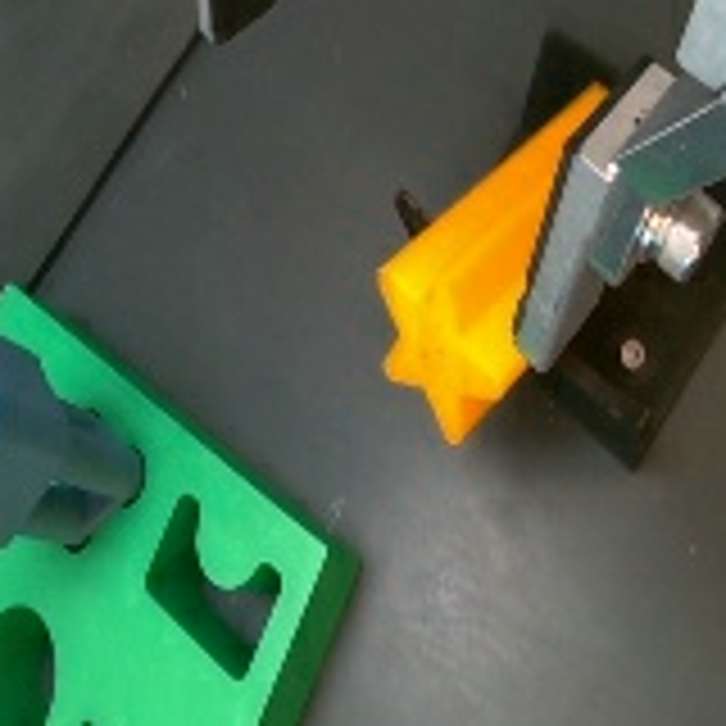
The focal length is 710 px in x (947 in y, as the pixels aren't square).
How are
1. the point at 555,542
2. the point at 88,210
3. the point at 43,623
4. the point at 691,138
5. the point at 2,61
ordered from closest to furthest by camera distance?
the point at 691,138 → the point at 555,542 → the point at 43,623 → the point at 2,61 → the point at 88,210

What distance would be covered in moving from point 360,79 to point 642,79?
32.1 cm

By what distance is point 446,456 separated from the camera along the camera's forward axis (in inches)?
13.89

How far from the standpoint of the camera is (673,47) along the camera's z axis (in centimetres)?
35.9

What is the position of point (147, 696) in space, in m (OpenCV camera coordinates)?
(-0.096, 0.111, 0.321)

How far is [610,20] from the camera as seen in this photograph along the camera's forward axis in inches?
14.64

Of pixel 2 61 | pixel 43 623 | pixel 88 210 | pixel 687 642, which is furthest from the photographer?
pixel 88 210

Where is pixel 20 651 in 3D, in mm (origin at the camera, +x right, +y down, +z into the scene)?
(-183, 115, 380)

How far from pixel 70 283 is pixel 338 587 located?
238mm

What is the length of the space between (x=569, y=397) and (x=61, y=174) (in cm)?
32.5

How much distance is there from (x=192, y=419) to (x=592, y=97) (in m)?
0.241

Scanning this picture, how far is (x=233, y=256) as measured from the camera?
0.413 metres

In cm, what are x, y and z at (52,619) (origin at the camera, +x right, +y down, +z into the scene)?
(-15.0, 9.3, 34.4)

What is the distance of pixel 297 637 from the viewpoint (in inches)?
12.28

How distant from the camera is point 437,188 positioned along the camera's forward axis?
0.383 metres

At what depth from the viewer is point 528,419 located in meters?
0.345

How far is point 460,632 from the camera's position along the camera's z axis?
1.099 feet

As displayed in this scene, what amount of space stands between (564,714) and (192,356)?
236 mm

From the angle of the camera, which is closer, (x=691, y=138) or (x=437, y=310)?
(x=691, y=138)

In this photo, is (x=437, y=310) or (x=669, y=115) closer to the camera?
(x=669, y=115)

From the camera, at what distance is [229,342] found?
1.321 ft

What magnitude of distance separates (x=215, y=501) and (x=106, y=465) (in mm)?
51

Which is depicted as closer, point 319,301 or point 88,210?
point 319,301
